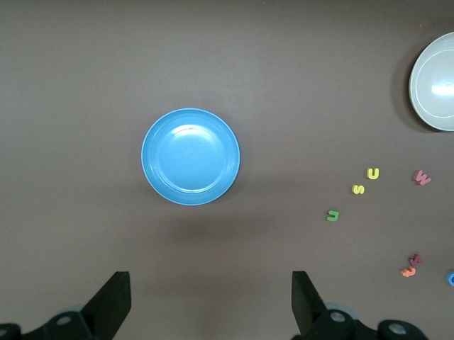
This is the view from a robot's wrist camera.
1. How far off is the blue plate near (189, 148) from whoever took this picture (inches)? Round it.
approximately 22 in
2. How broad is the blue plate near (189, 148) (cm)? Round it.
approximately 20 cm
